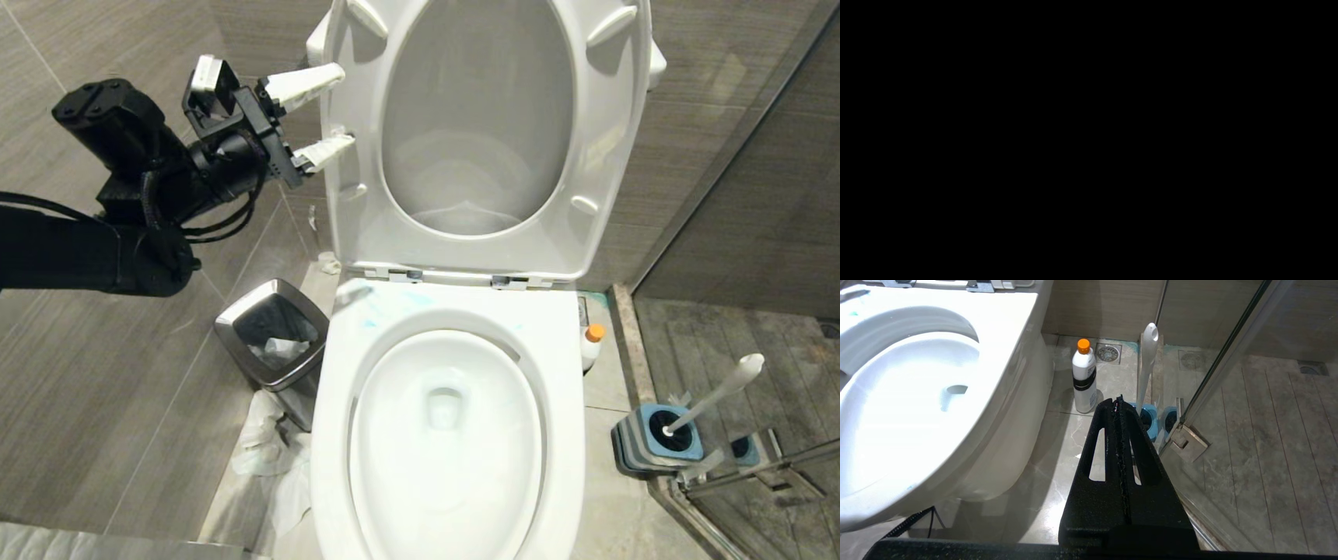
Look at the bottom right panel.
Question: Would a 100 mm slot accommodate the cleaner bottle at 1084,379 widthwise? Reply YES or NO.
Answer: YES

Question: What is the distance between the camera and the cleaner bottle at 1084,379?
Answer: About 27 in from the camera.

